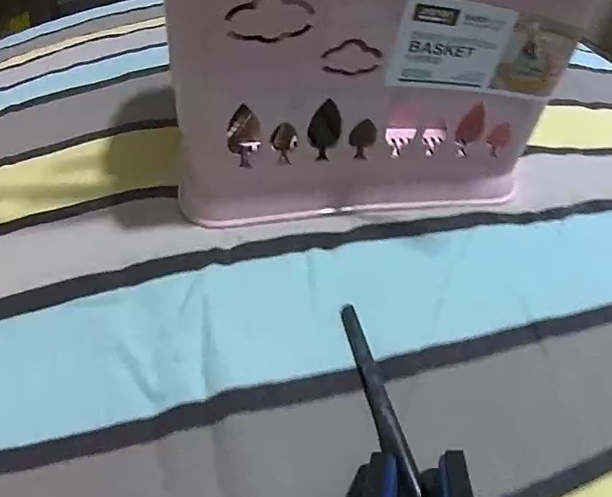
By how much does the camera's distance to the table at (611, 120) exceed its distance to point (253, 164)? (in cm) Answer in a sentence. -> Measured from the camera, the table at (611, 120) sits behind point (253, 164) by 9.1cm.
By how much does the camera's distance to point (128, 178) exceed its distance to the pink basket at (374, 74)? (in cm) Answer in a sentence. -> Measured from the camera, point (128, 178) sits behind the pink basket at (374, 74) by 5.0cm.
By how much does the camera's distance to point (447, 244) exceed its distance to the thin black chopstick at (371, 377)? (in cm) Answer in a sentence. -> Measured from the camera, point (447, 244) sits behind the thin black chopstick at (371, 377) by 3.6cm.
